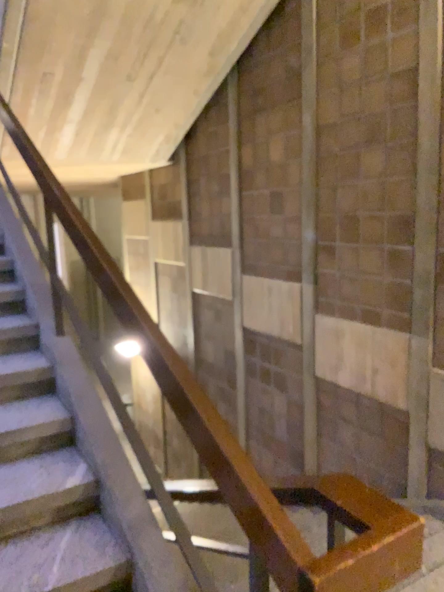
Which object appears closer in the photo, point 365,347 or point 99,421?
point 99,421

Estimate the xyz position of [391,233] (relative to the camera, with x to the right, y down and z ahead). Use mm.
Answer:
(1275, -420, 3762)

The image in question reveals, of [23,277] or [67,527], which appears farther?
[23,277]

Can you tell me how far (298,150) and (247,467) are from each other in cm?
383

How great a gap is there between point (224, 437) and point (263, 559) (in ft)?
0.90

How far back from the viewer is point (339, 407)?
4449 mm

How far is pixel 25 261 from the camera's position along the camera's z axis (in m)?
3.09

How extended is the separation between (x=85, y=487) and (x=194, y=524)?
1.07 m

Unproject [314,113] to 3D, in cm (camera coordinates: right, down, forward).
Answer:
(80, -152, 431)

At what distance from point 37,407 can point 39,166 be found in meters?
1.17

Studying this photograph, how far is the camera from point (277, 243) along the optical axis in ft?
16.2

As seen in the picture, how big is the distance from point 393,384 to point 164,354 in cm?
292

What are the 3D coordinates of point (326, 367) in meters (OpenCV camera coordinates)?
(0.95, 0.71, 4.55)

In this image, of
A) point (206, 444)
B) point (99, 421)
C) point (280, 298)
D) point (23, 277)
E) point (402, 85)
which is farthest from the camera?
point (280, 298)

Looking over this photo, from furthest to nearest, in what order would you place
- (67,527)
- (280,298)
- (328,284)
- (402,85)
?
(280,298) → (328,284) → (402,85) → (67,527)

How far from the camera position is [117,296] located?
1.68 meters

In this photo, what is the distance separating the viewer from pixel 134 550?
1.79 m

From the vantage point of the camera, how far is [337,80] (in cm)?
405

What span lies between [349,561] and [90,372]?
1510mm

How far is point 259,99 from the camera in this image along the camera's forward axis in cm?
499

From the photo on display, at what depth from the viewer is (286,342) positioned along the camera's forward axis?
16.4 ft

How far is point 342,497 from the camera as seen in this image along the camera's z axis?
1.17m

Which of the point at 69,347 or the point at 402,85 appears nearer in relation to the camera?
the point at 69,347
